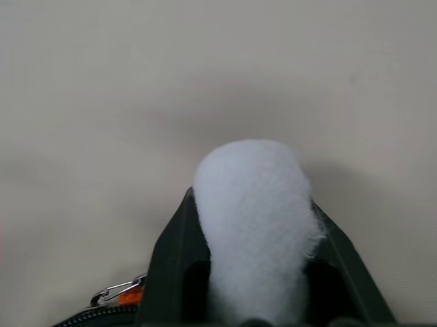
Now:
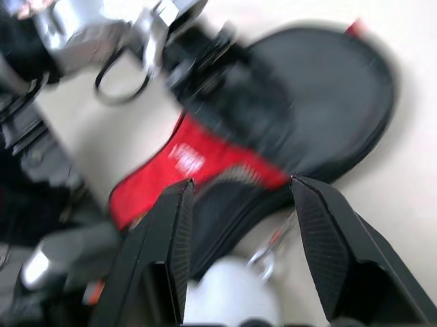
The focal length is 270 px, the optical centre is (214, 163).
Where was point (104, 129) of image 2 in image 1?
out of view
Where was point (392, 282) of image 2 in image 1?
on the gripper
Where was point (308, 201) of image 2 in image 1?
on the gripper
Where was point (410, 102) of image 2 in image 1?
out of view
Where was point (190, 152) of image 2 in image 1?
out of view
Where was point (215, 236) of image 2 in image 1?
out of view
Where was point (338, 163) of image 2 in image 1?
out of view
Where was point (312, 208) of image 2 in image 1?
on the gripper
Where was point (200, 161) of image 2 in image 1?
out of view
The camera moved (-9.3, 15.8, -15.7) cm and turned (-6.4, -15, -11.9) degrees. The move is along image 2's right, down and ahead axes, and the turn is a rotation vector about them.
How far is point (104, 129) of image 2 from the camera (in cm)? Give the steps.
Match in image 1: out of view, so can't triangulate
Estimated depth ≈ 32.2 cm
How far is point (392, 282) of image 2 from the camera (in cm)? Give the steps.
Match in image 1: it moves with the camera, so can't triangulate
Estimated depth ≈ 5.6 cm
